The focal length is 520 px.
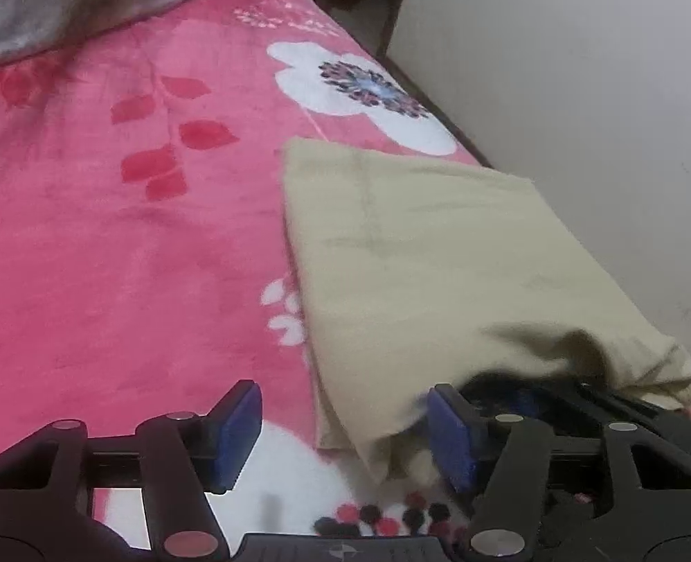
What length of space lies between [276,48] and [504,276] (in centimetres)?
42.1

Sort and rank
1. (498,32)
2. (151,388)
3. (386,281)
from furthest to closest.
(498,32), (386,281), (151,388)

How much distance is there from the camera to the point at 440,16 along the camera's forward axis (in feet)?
5.141

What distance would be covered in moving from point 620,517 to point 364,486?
0.520 ft

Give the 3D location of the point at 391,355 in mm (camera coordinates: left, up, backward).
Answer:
(-20, -32, -222)

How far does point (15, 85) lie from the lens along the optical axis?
1.276 feet

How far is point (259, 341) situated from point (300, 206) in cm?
8.0

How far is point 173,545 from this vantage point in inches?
2.43

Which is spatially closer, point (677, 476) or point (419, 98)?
point (677, 476)

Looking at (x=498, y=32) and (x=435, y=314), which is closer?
(x=435, y=314)

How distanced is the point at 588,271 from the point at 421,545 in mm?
306

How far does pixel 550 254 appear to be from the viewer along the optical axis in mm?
321

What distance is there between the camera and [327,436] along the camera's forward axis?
219 millimetres

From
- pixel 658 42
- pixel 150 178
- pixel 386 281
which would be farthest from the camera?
pixel 658 42

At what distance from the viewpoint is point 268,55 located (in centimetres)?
54.1

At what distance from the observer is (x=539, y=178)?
1.262 m

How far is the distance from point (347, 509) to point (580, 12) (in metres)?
1.259

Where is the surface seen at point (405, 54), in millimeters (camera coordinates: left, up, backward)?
(-224, 846, -1799)

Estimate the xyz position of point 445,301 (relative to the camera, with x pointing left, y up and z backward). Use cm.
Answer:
(-5.0, -1.0, -25.4)

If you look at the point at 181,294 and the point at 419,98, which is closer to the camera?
the point at 181,294

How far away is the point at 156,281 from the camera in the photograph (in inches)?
10.82

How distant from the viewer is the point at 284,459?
214 mm

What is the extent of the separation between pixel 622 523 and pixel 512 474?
0.022m
